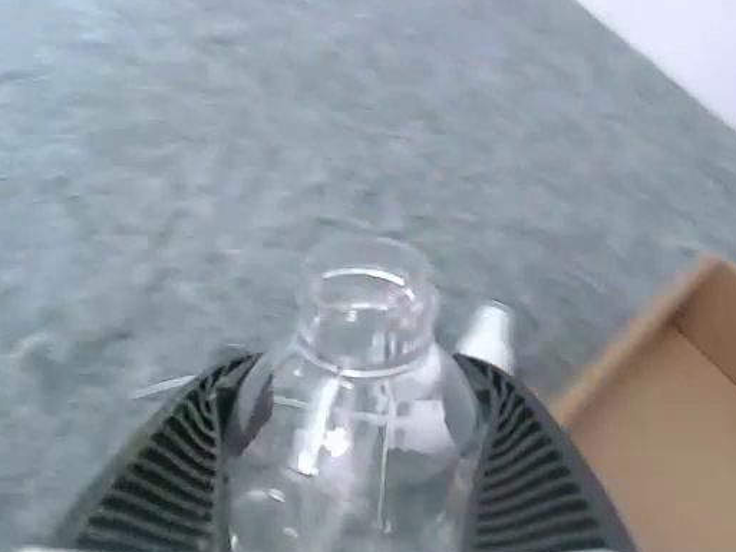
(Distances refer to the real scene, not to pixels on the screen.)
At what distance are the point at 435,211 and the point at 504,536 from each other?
0.894 feet

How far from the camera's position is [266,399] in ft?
0.374

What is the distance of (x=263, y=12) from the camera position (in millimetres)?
394

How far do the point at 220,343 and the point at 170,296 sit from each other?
0.106 ft

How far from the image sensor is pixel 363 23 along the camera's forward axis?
40.4 cm

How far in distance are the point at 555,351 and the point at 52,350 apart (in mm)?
229

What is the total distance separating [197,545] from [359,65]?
0.342 m

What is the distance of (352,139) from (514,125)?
10.6 cm

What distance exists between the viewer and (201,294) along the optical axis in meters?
0.292

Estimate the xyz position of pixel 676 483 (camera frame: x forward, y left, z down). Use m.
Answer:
(0.308, -0.147, 0.099)

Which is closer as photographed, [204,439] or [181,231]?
[204,439]

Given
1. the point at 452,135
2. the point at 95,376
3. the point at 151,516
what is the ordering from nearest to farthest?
1. the point at 151,516
2. the point at 95,376
3. the point at 452,135

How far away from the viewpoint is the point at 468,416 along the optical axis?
0.111 metres

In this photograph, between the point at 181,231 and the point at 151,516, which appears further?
the point at 181,231

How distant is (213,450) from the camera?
9.7cm

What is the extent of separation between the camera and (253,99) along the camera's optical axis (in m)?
0.357

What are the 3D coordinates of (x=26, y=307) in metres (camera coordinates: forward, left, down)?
(0.281, 0.145, 0.013)

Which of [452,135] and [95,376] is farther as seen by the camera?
[452,135]

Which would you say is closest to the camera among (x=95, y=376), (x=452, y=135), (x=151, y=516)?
(x=151, y=516)

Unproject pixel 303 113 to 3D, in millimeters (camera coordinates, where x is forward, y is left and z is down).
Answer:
(358, 36, -90)

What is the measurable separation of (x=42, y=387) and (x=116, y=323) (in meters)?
0.037

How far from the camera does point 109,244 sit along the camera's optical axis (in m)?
0.303

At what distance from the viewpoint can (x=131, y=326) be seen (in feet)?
0.921
